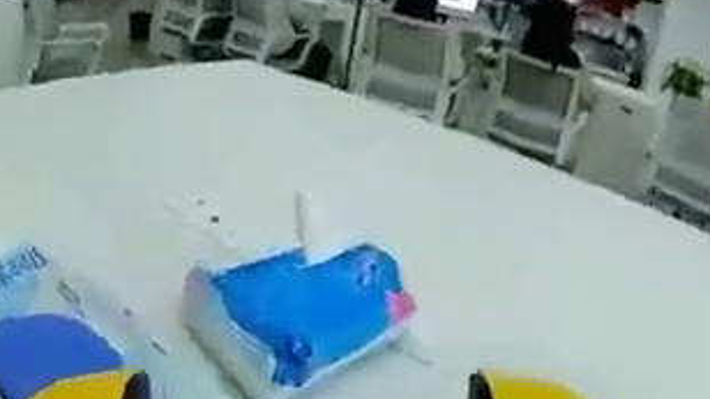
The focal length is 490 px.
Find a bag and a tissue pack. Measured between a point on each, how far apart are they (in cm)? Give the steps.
Bag: at (17, 324), depth ≈ 26.6 cm
Tissue pack: at (284, 324), depth ≈ 27.2 cm
Difference in the image plane ≈ 17.4 cm
Depth difference = 27.2 − 26.6 = 0.6 cm
Total distance = √(difference in the image plane² + depth difference²) = √(17.4² + 0.6²) = 17.4 cm
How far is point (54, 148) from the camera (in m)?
0.539
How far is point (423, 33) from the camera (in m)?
2.581
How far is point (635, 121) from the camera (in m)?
2.565
